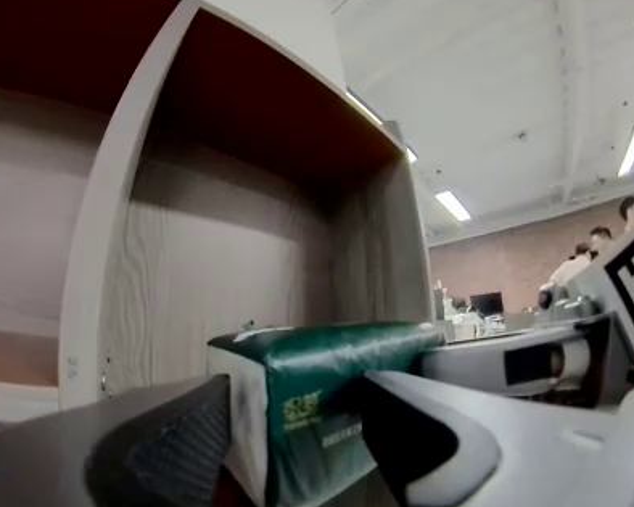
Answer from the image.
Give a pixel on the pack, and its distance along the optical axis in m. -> x=314, y=404, 0.079 metres
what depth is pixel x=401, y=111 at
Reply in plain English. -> Somewhere near 2.098 metres.
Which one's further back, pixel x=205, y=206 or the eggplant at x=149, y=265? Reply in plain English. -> I can't spot any eggplant.
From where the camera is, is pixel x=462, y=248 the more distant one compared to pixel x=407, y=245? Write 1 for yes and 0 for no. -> 1
